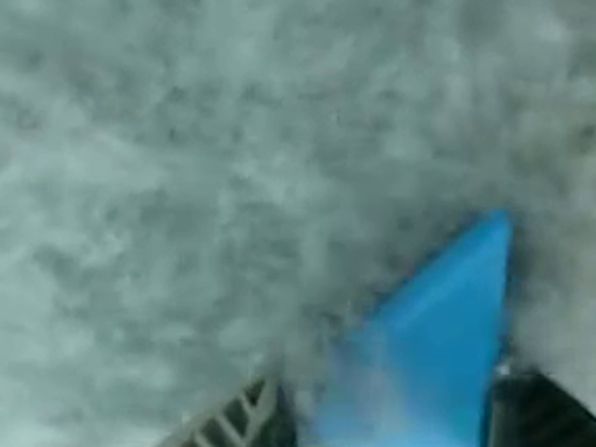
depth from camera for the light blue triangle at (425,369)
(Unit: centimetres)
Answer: Approximately 10.8 cm.
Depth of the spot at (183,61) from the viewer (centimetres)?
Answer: Approximately 10.1 cm.
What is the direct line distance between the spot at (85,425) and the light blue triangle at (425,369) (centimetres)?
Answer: Approximately 4.3 cm.
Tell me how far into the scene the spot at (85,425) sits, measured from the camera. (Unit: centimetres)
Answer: Approximately 11.9 cm.
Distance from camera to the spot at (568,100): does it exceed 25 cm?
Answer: Nope.
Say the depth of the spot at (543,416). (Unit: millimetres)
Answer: Approximately 106 mm.
